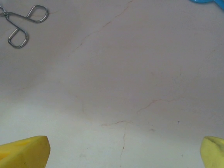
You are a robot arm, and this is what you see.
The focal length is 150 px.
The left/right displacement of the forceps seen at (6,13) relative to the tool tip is 27 centimeters left.
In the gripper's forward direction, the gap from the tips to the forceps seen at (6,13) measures 31 centimeters.
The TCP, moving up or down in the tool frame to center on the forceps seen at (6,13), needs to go 7 centimeters up.
